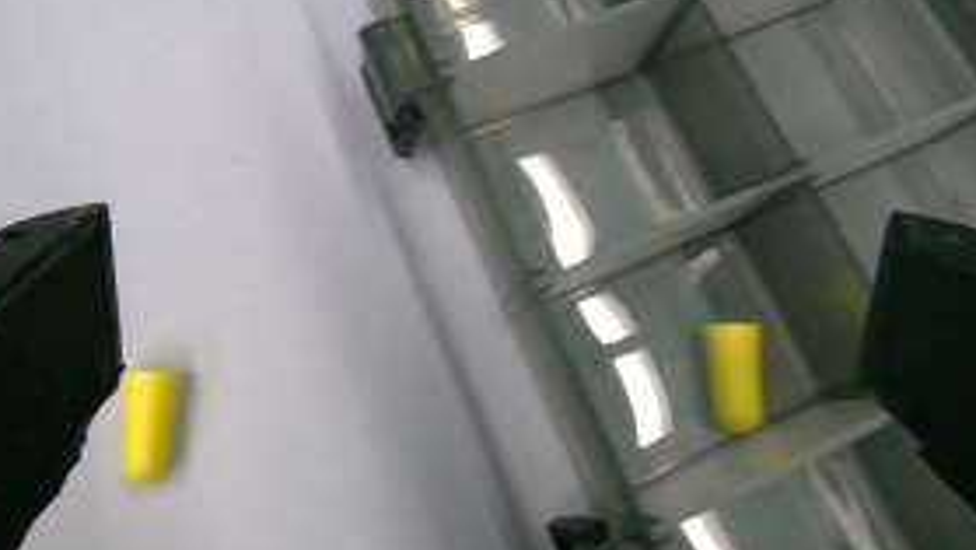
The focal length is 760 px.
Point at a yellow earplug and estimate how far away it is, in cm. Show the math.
Position in the image: (736, 338)
Edge pixels: (732, 323), (738, 431)
Apparent size = √((738 - 732)² + (431 - 323)²) = 108 px
True size ≈ 2.5 cm
Depth = focal length × true size / apparent size = 760 × 2.5 / 108 = 17.6 cm
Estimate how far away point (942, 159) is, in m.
0.204
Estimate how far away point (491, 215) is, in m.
0.157
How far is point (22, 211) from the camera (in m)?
0.191
